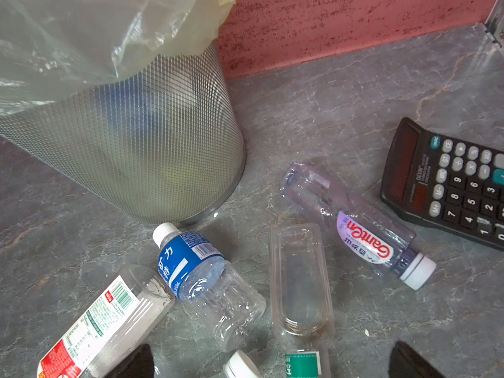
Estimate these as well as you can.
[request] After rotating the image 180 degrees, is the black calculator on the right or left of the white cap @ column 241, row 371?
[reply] left
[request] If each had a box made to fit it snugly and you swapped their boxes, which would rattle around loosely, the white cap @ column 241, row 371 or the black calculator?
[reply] the white cap
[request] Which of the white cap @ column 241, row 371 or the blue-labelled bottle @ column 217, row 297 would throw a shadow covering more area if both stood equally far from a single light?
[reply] the blue-labelled bottle
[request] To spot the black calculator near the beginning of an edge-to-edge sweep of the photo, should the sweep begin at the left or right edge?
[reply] right
